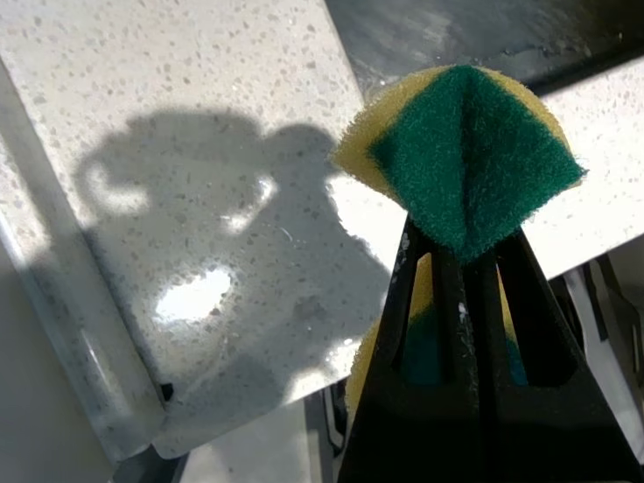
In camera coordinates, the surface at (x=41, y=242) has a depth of 10 inches.
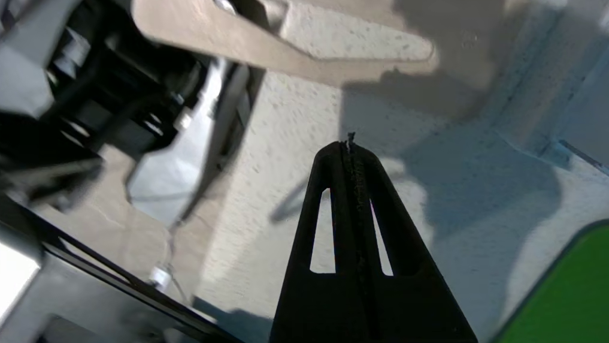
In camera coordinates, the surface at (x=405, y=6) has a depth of 9 inches.
